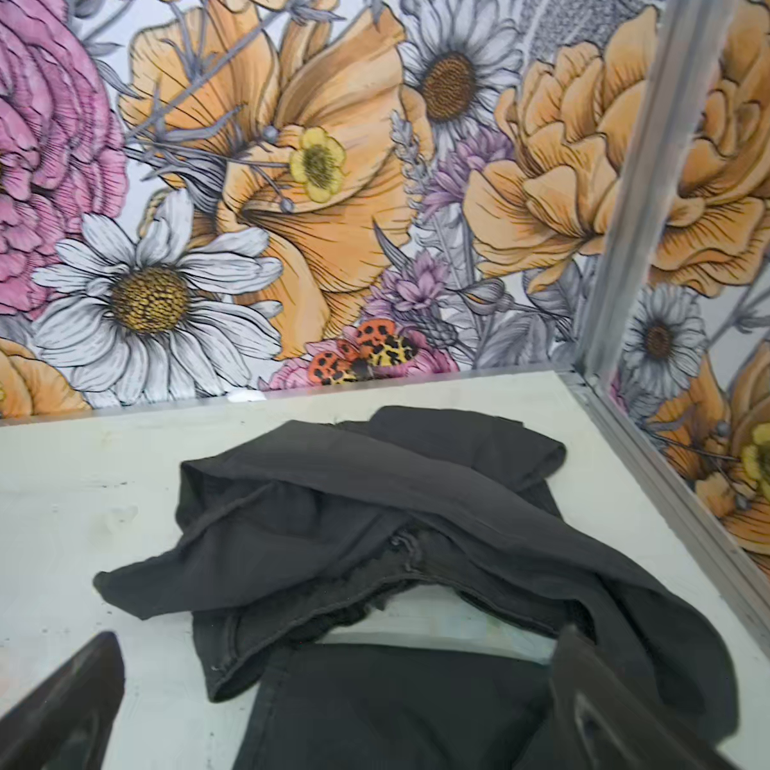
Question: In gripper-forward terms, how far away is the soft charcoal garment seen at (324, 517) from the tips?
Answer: ~214 mm.

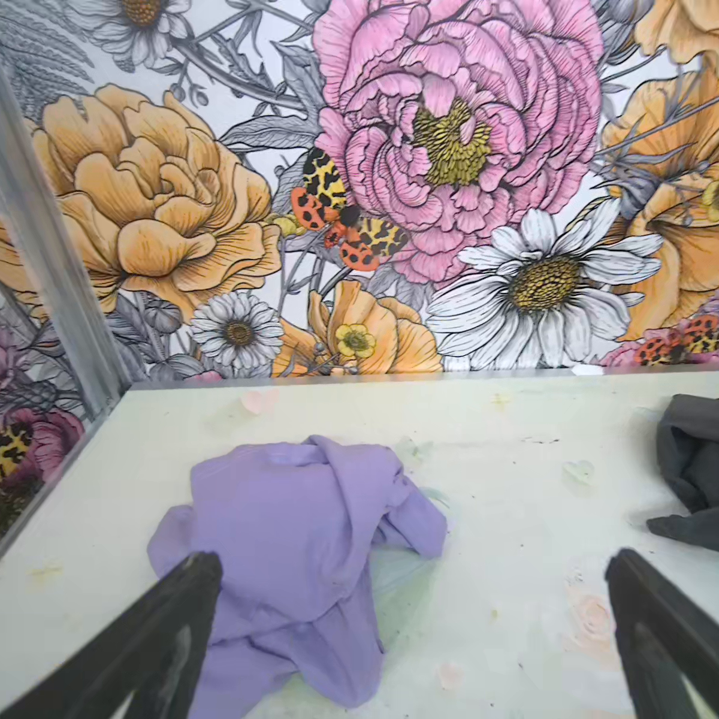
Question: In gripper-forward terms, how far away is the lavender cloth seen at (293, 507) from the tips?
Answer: ~175 mm.

